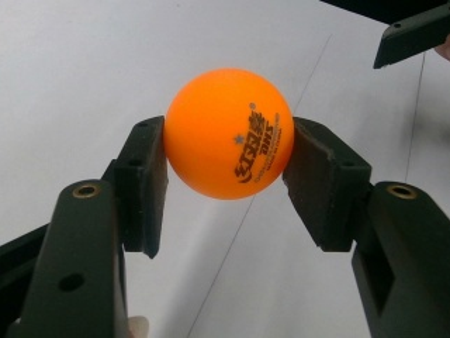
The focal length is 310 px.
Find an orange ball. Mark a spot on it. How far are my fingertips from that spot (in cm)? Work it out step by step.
Where the fingertips would meet: pixel (220, 155), depth: about 10.8 cm
Orange ball: pixel (228, 128), depth: about 7.1 cm
Ahead = object depth - fingertip depth = 7.1 - 10.8 = -3.7 cm
Right of the fingertips: about 0.0 cm
Down from the fingertips: about -0.5 cm
Distance = sqrt(ahead^2 + right^2 + down^2) = sqrt((-3.7)^2 + 0.0^2 + (-0.5)^2) = 3.7 cm
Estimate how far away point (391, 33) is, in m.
0.17
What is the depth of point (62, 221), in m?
0.06
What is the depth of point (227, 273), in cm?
16.4
